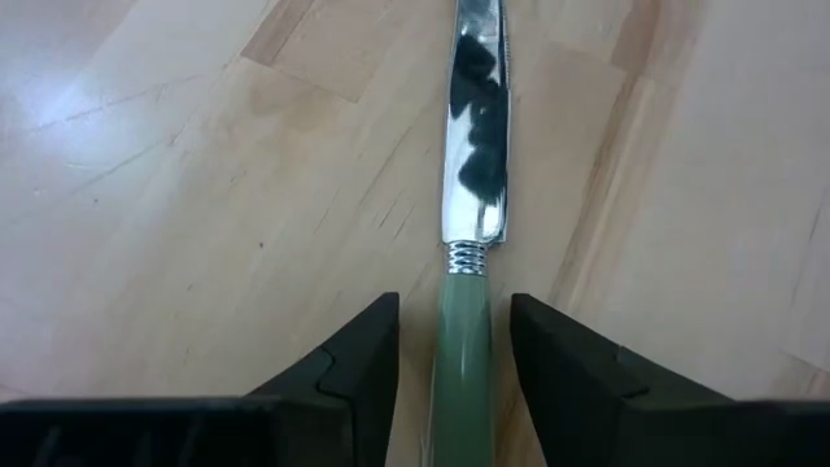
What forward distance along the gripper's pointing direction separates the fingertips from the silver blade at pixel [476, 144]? Around 0.019 metres to go.
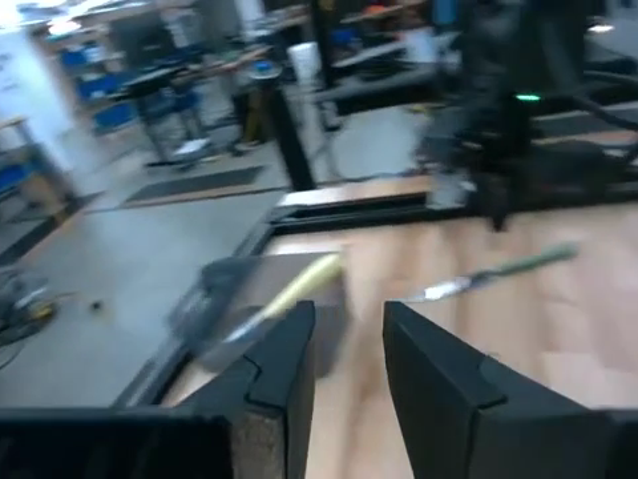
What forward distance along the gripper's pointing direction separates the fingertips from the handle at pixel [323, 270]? Around 0.355 metres to go.
